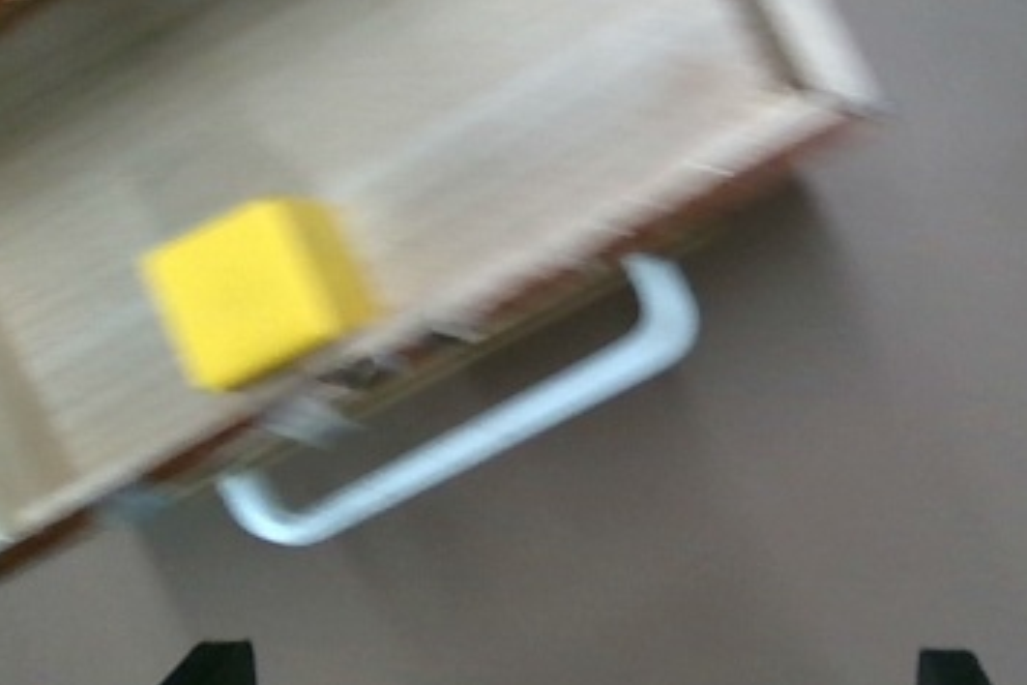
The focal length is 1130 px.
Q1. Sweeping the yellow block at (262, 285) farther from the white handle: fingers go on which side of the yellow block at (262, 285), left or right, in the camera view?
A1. right

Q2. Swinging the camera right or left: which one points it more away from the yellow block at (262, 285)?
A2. right

